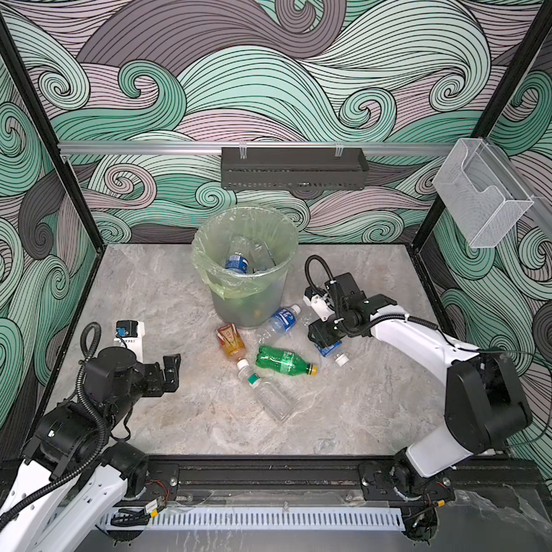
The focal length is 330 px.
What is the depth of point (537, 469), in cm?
76.7
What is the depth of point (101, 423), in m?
0.474
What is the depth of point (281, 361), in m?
0.879
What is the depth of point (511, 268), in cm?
84.7
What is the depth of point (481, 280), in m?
0.953
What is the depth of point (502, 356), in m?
0.464
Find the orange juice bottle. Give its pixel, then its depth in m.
(233, 345), 0.913 m
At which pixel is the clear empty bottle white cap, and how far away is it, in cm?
(270, 397), 88.3 cm
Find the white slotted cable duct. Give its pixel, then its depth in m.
(387, 518), 0.710 m
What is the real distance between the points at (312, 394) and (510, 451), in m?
0.502
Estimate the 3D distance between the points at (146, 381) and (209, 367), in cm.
34.9
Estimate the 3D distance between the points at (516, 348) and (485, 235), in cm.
29.6
